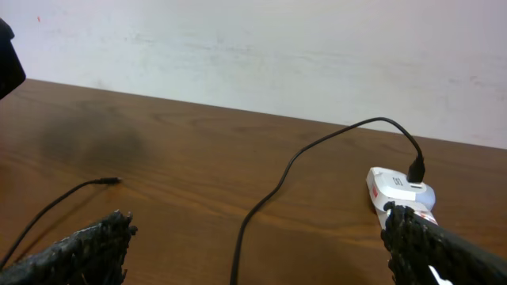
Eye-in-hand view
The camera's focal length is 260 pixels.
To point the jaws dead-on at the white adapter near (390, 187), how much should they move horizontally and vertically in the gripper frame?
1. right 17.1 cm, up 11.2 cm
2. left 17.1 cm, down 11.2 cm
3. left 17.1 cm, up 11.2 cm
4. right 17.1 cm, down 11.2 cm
4
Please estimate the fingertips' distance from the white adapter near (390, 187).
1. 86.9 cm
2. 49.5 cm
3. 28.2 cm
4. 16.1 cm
3
